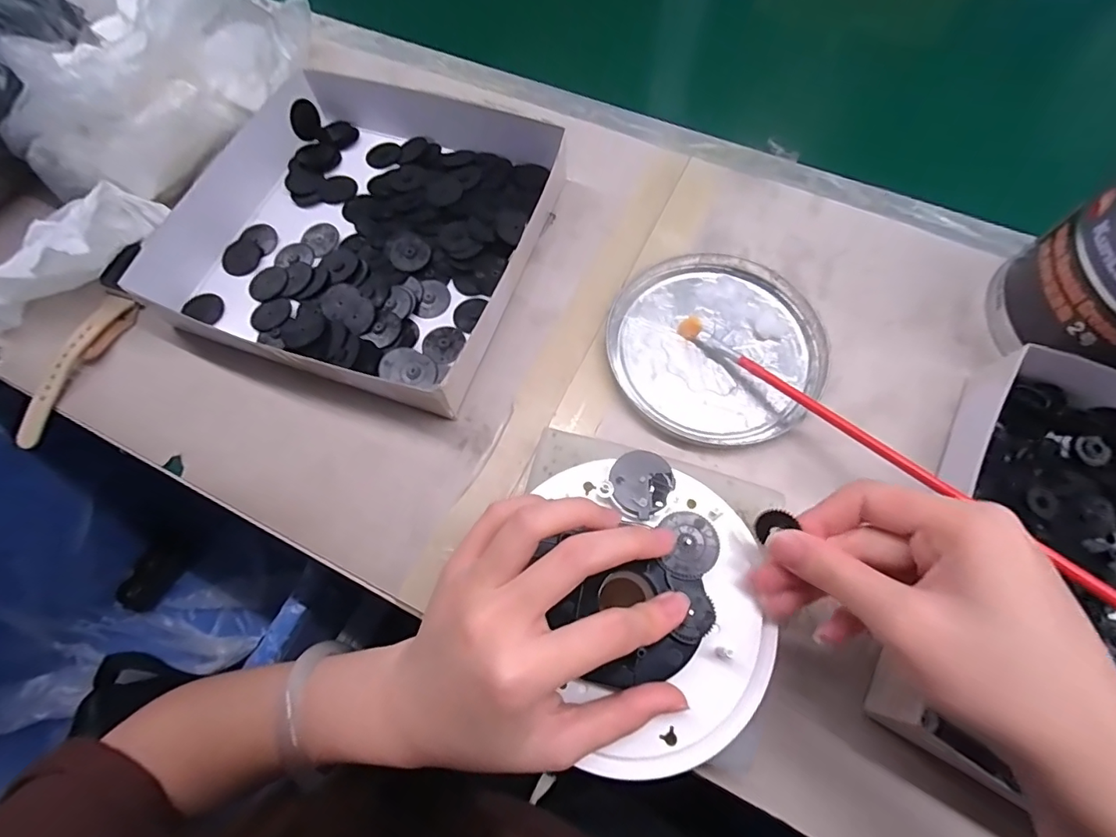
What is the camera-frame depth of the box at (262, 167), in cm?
32.4
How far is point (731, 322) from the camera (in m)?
0.295
